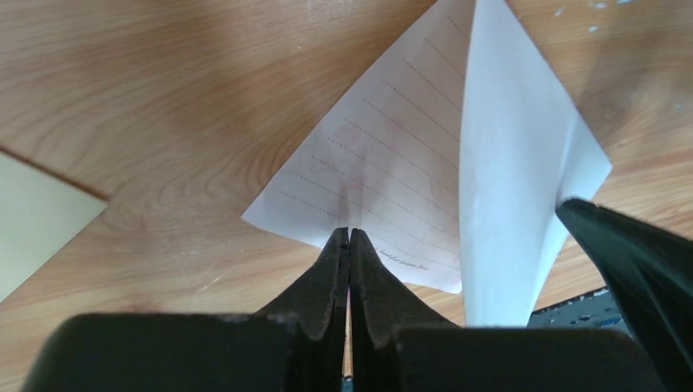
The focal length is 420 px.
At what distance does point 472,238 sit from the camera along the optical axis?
0.193 meters

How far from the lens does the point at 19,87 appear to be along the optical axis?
0.090 metres

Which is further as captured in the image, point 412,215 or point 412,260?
point 412,260

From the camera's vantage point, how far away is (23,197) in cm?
10.7

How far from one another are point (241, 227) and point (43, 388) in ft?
0.365

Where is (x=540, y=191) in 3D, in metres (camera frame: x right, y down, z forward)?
(0.087, -0.002, 0.185)

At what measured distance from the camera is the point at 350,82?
0.117 m

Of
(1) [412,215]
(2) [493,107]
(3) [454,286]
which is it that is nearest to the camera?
(2) [493,107]

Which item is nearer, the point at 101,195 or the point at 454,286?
the point at 101,195

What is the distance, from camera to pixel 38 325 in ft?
0.459

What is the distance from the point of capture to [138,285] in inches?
5.63

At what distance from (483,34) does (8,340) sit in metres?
0.183

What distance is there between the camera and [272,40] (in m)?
0.102

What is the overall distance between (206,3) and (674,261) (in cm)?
14.7

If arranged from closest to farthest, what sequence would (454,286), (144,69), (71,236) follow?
(144,69)
(71,236)
(454,286)

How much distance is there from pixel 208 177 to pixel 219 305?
0.065 meters

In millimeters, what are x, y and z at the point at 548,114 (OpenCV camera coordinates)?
(76, -30, 152)

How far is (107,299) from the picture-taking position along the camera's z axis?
0.467 feet

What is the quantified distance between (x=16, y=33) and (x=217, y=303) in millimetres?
111

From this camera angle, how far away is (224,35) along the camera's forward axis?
9.7 centimetres

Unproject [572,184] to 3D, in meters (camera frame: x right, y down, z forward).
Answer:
(0.105, -0.005, 0.190)

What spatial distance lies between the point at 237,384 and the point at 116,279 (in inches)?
5.03
